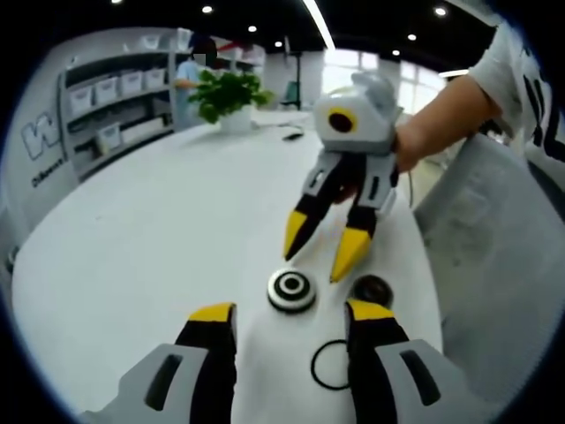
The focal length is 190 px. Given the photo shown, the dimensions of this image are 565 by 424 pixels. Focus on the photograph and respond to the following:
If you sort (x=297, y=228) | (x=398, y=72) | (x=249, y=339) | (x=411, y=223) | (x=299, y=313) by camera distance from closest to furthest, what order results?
(x=249, y=339) → (x=299, y=313) → (x=297, y=228) → (x=411, y=223) → (x=398, y=72)

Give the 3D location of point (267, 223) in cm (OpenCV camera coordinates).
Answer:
(-2.6, 1.0, 24.7)

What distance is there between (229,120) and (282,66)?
173.96 inches

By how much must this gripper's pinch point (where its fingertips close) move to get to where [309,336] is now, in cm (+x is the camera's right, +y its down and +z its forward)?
(1.5, 3.9, 1.4)

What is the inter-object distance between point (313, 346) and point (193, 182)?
362mm

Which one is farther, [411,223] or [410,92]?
[410,92]

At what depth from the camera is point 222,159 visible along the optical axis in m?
0.46

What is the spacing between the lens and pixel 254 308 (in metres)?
0.15

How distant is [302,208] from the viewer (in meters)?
0.19

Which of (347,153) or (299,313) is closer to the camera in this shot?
(299,313)

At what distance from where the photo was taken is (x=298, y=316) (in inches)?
5.71

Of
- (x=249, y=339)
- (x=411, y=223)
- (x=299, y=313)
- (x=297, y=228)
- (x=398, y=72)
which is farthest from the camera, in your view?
(x=398, y=72)

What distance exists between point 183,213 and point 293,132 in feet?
1.95

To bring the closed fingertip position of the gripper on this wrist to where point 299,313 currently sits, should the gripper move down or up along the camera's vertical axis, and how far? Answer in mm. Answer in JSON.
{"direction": "down", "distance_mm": 26}

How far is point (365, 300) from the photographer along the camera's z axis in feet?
0.45

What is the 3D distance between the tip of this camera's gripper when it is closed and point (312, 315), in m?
0.04

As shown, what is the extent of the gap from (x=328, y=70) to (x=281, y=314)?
5132mm

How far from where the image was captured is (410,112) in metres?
3.44

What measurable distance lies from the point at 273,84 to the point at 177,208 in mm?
4915

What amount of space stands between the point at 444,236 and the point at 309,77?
4.57m

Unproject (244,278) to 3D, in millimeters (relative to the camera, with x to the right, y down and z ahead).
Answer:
(-42, 62, 177)

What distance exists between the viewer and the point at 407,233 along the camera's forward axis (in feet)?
0.76

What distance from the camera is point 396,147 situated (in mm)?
176

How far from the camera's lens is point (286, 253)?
179mm

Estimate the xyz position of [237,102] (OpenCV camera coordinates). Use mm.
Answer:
(-193, -441, 611)

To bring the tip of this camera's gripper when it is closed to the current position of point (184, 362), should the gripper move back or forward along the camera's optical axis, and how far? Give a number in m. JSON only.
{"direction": "back", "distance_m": 0.069}

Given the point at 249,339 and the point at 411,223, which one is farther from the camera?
the point at 411,223
